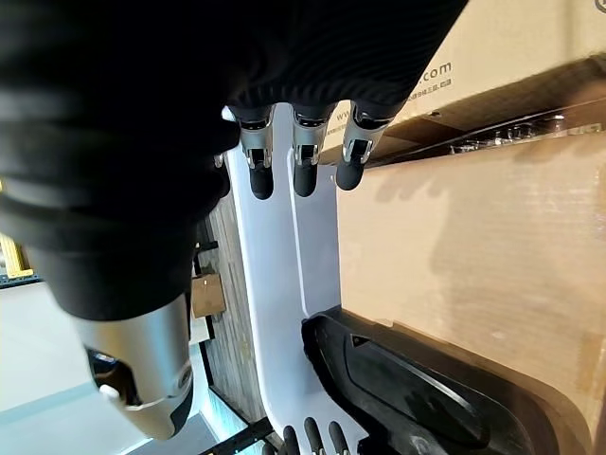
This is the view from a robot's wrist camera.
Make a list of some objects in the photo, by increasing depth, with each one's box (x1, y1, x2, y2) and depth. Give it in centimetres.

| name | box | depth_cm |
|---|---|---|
| cardboard box | [320, 0, 606, 164] | 18.7 |
| cardboard box | [338, 133, 606, 455] | 23.7 |
| black plastic tray | [302, 307, 561, 455] | 30.7 |

